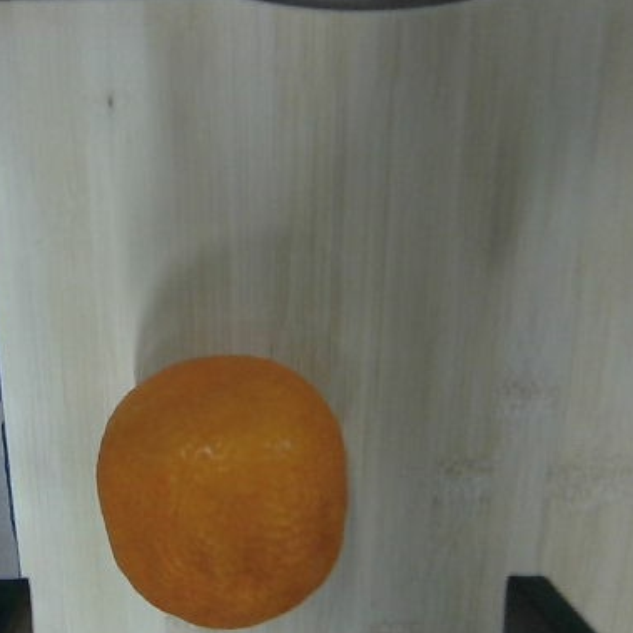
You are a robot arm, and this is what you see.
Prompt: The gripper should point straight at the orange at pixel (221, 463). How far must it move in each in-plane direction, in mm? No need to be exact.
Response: Move 8 mm to the left and 18 mm up to align with the orange at pixel (221, 463).

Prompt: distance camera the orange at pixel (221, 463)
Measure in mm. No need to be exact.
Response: 194 mm or so.

